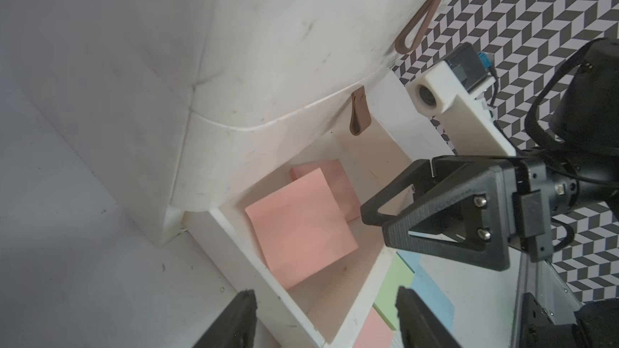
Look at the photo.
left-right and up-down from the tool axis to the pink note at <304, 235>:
10 mm to the left and 81 mm down.
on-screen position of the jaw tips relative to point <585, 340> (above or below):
Above.
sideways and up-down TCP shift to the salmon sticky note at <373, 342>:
59 mm to the right and 179 mm down.
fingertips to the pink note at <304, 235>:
140 mm.
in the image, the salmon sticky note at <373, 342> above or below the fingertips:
Below.
